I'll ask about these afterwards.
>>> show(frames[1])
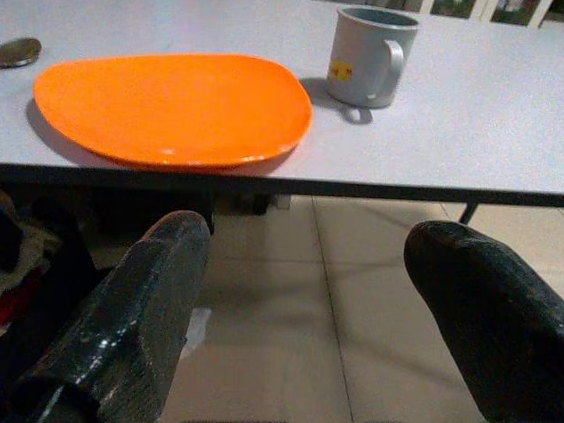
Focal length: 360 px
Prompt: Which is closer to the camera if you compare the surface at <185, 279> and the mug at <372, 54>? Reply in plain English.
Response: The surface at <185, 279>.

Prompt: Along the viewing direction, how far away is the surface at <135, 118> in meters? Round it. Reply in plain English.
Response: 0.29 m from the camera.

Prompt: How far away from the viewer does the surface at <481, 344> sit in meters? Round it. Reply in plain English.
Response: Depth: 0.07 m.

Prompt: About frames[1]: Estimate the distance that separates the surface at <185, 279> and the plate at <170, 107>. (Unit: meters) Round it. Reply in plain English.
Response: Straight line: 0.27 m.

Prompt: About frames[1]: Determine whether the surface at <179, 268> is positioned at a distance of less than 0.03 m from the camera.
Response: Nope.

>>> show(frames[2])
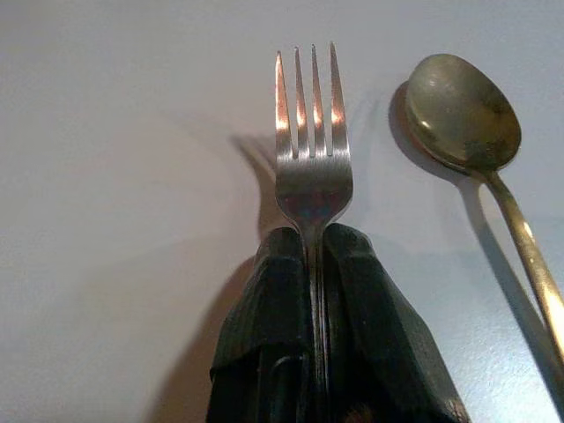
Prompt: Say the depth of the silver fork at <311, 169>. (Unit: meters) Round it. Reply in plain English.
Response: It's roughly 0.11 m from the lens.

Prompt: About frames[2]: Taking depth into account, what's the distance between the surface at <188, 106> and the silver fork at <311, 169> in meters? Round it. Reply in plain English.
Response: Roughly 0.07 m.

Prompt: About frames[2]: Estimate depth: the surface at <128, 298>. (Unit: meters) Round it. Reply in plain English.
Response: That's 0.11 m.

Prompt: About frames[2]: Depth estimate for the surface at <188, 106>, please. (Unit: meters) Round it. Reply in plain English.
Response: It's about 0.15 m away.

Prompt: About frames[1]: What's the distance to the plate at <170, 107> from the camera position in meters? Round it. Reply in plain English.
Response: That's 0.32 m.

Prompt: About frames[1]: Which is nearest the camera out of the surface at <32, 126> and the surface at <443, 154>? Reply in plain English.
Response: The surface at <32, 126> is in front.

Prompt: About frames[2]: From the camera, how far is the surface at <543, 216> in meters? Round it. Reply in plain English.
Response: Approximately 0.11 m.

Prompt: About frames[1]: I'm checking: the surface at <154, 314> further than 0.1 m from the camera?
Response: Nope.

